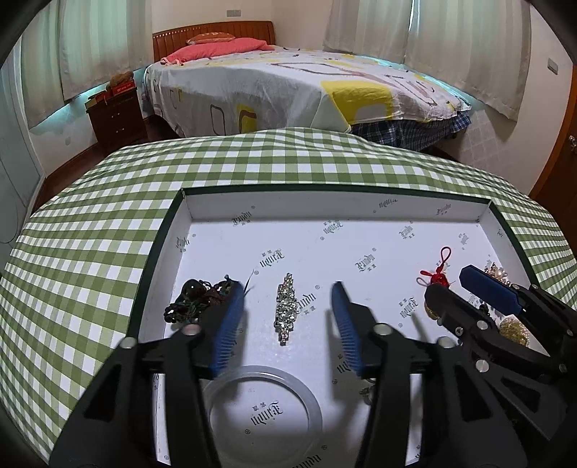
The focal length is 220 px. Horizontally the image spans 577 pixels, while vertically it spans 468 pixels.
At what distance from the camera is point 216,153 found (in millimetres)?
254

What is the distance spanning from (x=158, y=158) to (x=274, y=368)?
0.278 m

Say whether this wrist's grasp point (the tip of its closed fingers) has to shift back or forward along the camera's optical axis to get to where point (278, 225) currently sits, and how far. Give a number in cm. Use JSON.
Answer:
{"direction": "forward", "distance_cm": 5.1}

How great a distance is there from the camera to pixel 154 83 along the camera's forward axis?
107.5 centimetres

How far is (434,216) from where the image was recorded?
0.190 metres

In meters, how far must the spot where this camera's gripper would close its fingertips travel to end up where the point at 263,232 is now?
0.061

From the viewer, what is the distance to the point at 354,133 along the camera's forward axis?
399mm

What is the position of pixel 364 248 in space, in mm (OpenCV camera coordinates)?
(60, 13, 169)

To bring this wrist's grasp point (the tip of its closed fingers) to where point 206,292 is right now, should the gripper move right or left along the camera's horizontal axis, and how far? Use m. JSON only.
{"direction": "left", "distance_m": 0.050}

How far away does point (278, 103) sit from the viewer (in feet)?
1.254

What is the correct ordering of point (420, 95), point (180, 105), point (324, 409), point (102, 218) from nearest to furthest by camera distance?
point (324, 409) → point (102, 218) → point (420, 95) → point (180, 105)

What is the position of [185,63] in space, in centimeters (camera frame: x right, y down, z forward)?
(-70.6, -116.8, 107.1)

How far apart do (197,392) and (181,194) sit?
0.148 metres

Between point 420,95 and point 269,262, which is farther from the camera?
point 420,95

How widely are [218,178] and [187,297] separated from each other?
14.4 cm

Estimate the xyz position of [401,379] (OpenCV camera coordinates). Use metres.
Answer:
(0.035, 0.045, 0.050)

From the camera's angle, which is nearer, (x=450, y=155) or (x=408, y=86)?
(x=408, y=86)

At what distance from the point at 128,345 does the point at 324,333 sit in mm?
107

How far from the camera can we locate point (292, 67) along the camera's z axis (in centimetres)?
43.3

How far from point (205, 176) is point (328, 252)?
0.511 ft

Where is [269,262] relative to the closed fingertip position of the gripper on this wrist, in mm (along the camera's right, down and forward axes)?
(-13, -13, 28)

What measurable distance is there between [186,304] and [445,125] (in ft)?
3.891

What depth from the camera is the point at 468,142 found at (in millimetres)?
1062

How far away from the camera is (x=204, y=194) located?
16.6cm

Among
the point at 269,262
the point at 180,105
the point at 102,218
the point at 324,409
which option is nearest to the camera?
the point at 324,409

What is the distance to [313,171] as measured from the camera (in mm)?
235
